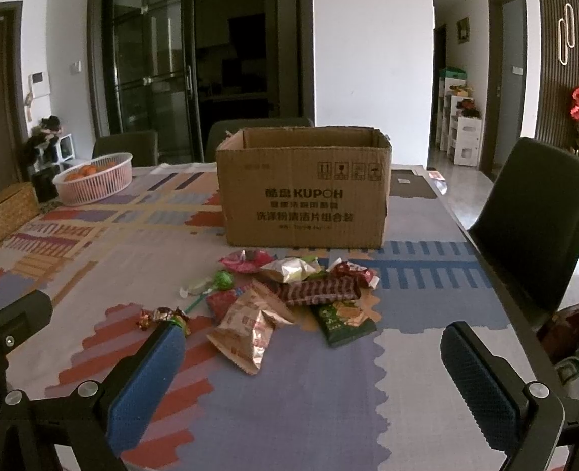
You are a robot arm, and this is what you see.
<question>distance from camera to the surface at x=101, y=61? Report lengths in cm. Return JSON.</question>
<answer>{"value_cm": 165.4}</answer>
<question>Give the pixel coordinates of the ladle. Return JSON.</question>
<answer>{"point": null}</answer>
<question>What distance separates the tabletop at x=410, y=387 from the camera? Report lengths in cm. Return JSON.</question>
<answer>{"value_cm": 23.8}</answer>
